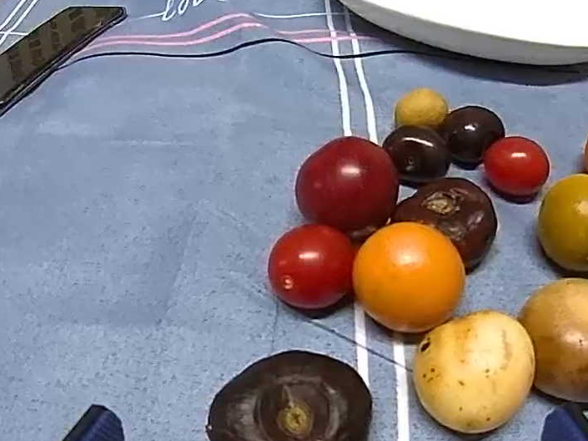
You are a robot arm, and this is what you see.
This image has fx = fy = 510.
1. Always grabbing the leftmost remaining item in view, which of the black phone at 36,59 or the pale yellow fruit at 473,369 gets picked second?
The pale yellow fruit
2. Packing a shelf left to right in the order shown in the photo, does the black phone at 36,59 go in before or after the dark purple mangosteen at 289,437?
Before
3. Suppose the image is a map with north at the bottom. Is the dark purple mangosteen at 289,437 north of the black phone at 36,59?
Yes
4. Should I advise someone starting from the dark purple mangosteen at 289,437 to search to the left in the image for the pale yellow fruit at 473,369?
No
5. Which of the black phone at 36,59 or the dark purple mangosteen at 289,437 could a straight wire from the camera reach only using the longer length?
The black phone
